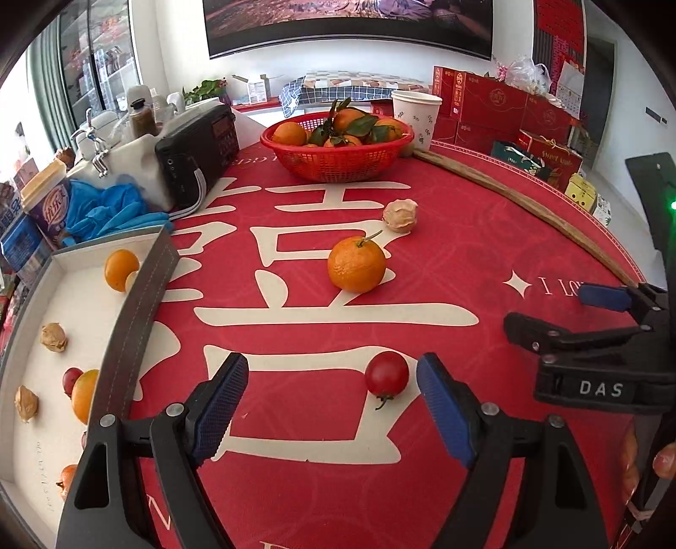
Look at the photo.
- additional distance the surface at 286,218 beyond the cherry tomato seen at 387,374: 0.107 meters.
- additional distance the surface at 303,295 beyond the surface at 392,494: 0.076 meters.
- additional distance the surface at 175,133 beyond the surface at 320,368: 0.054 meters.
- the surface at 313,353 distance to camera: 0.140 meters.
